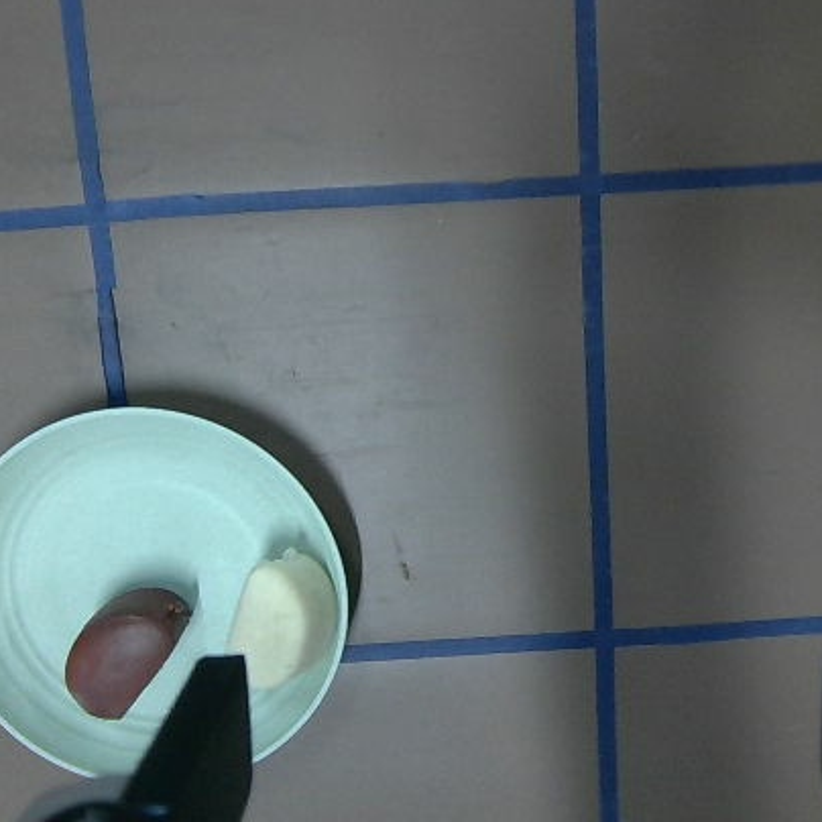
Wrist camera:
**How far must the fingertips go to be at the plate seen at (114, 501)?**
approx. 36.9 cm

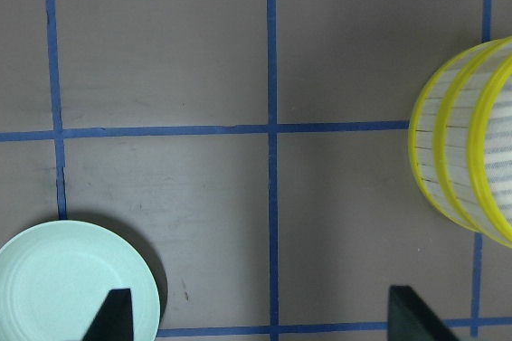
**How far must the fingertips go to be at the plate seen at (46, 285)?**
approx. 40.2 cm

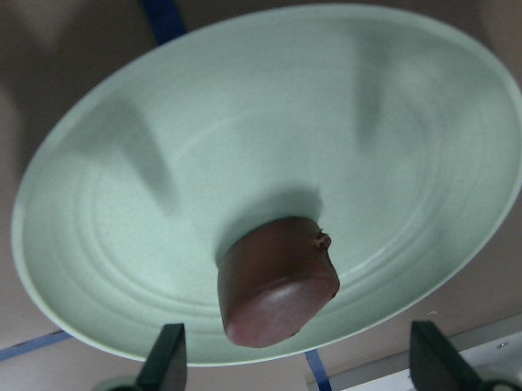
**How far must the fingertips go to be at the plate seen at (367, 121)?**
approx. 8.7 cm

